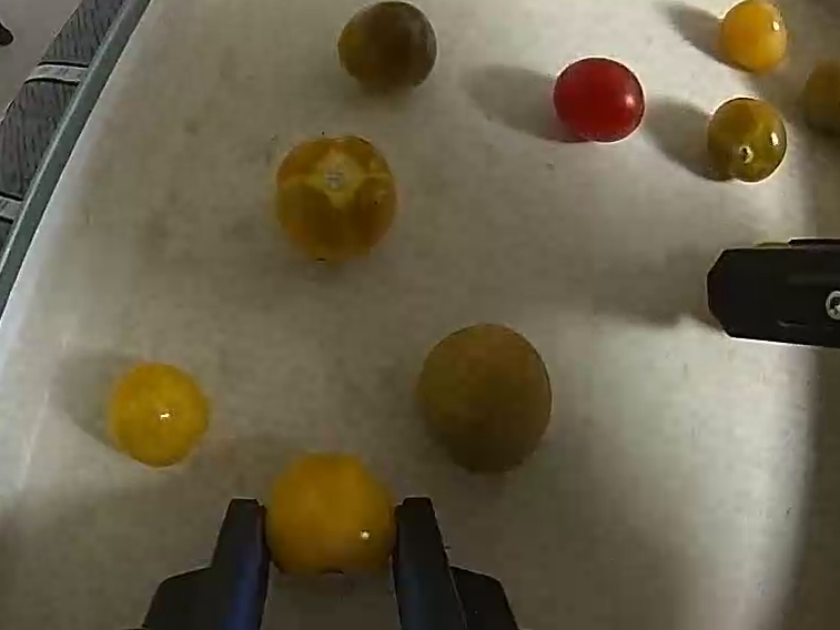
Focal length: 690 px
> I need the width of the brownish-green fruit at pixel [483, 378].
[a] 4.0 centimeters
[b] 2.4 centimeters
b
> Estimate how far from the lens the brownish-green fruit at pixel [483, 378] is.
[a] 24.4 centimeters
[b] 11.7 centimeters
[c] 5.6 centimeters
b
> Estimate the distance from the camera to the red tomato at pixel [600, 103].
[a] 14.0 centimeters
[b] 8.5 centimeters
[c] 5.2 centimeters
a
